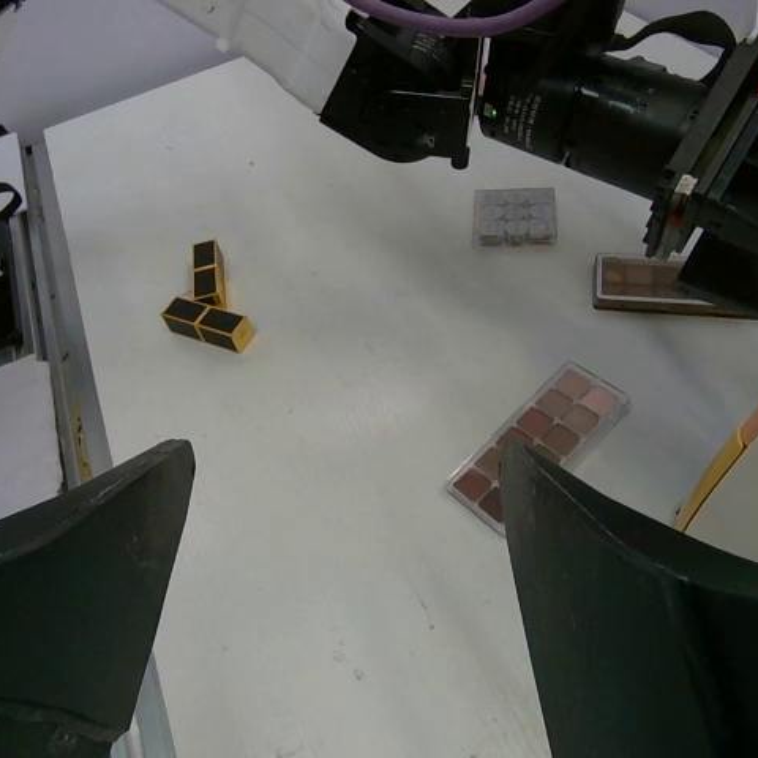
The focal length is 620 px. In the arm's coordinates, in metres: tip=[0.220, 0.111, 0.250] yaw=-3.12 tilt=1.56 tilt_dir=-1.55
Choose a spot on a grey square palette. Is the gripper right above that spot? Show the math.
Grey square palette: pixel (517, 218)
Where the gripper would land: (412, 690)
Error right in the image ≈ 0.104 m
Error up in the image ≈ 0.366 m
Image right, in the arm's axes = (cos(yaw), sin(yaw)) = (cos(-3.12), sin(-3.12)) = (-1.000, -0.022)
Image up, in the arm's axes = (-sin(yaw), cos(yaw)) = (0.022, -1.000)
Move = error right × image right + error up × image up = 0.104 × (-1.000, -0.022) + 0.366 × (0.022, -1.000) = (-0.096, -0.368) m
New position = tip + move = (0.220, 0.111) + (-0.096, -0.368) = (0.124, -0.257) m
Distance to move = √((-0.096)² + (-0.368)²) = 0.380 m
Lined up (within 0.02 m)? 0.380 ≥ 0.02, so no
